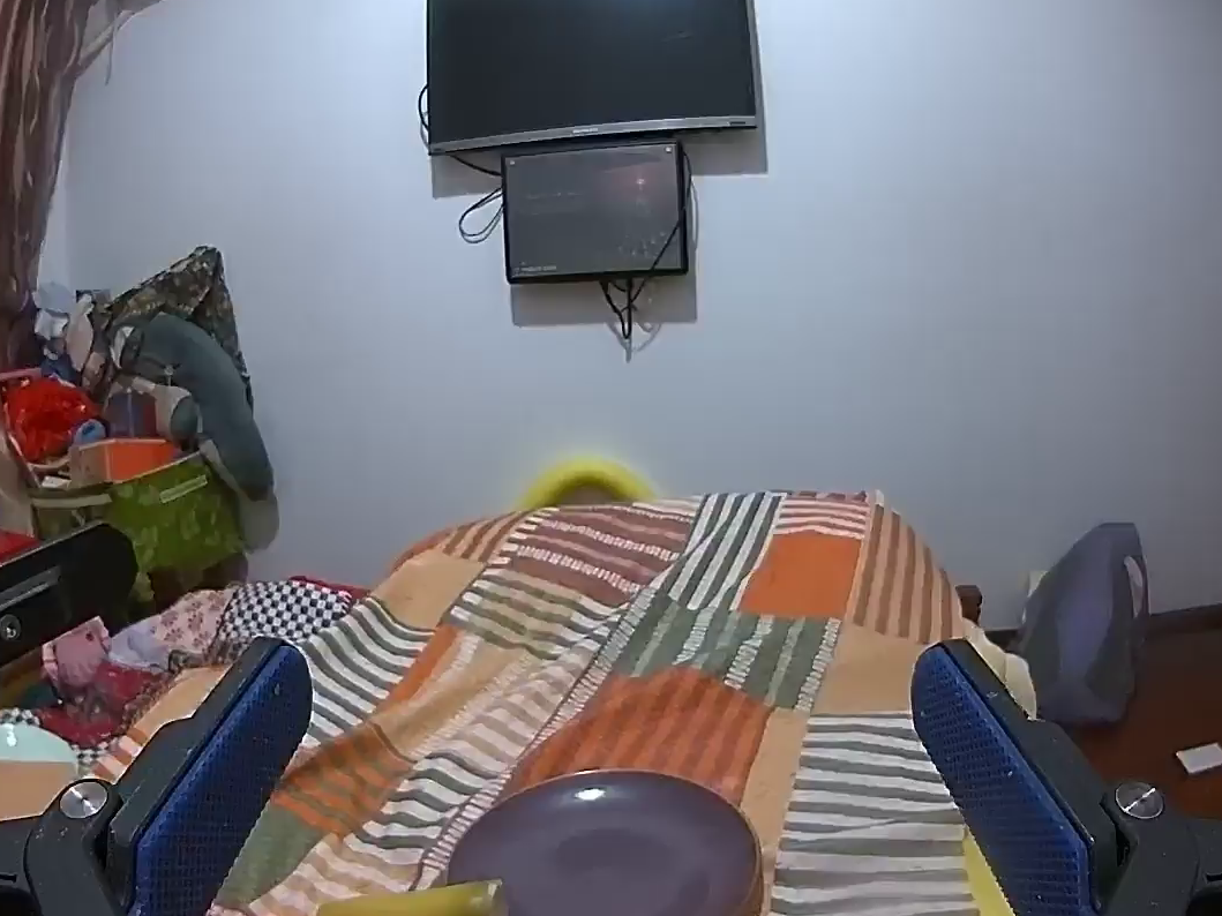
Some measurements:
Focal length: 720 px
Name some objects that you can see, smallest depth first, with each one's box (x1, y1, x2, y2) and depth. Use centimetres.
gray backpack: [1013, 523, 1148, 724]; 124.6 cm
small black monitor: [503, 140, 690, 284]; 142.3 cm

